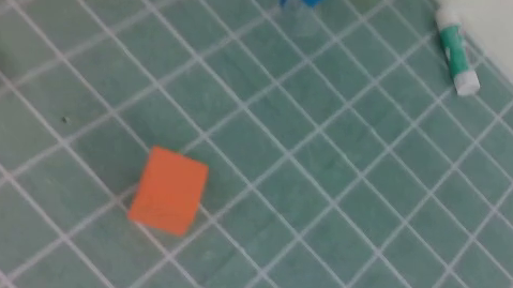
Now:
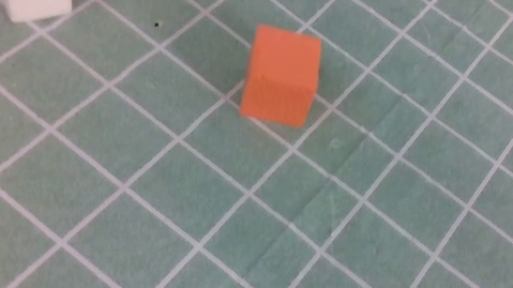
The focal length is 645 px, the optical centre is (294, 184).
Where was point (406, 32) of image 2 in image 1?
[292, 154]
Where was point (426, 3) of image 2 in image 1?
[316, 127]
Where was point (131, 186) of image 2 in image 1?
[13, 281]
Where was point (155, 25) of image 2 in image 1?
[63, 120]
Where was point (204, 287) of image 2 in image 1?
out of view
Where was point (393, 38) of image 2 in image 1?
[279, 158]
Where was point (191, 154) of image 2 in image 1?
[74, 254]
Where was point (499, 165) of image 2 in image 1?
out of view
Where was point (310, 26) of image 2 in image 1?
[207, 137]
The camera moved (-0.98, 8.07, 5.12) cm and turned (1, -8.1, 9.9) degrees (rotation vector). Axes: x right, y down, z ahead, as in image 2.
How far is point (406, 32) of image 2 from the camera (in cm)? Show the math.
In image 1: (292, 154)
Lens distortion: small
Without the rotation = (292, 154) rotated by (-1, 8.1, -9.9) degrees = (379, 158)
Disparity in y = 158 - 32 = 126 px
Pixels from centre = 158 - 184 = -26 px
Depth = (focal length * move down - pixels from centre * move ahead) / disparity = (645 * 8.07 - (-26) * 5.12) / 126 = (5205.15 - (-133.12)) / 126 = 5338.27 / 126 = 42.4 cm
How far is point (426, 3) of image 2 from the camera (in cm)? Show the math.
In image 1: (316, 127)
Lens distortion: small
Without the rotation = (316, 127) rotated by (-1, 8.1, -9.9) degrees = (398, 127)
Disparity in y = 127 - 3 = 124 px
Pixels from centre = 127 - 184 = -57 px
Depth = (focal length * move down - pixels from centre * move ahead) / disparity = (645 * 8.07 - (-57) * 5.12) / 124 = (5205.15 - (-291.84)) / 124 = 5496.99 / 124 = 44.3 cm
